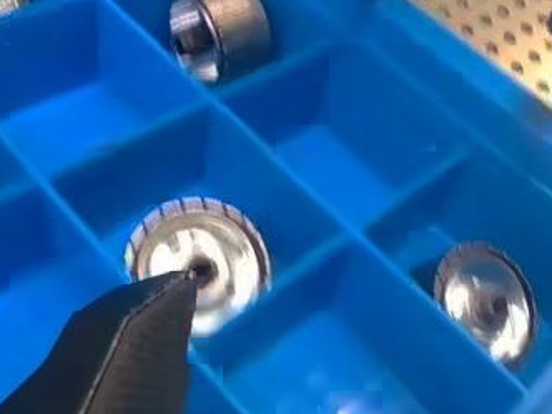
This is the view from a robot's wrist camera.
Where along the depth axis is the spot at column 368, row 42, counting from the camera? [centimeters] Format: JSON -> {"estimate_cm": 20.2}
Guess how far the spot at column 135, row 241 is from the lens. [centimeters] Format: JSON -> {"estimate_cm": 16.6}
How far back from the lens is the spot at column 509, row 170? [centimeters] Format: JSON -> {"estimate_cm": 18.2}
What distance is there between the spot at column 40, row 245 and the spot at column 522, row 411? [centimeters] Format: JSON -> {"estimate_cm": 12.5}
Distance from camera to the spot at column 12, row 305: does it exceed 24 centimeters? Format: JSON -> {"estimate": false}
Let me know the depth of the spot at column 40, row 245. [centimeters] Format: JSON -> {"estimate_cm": 17.5}
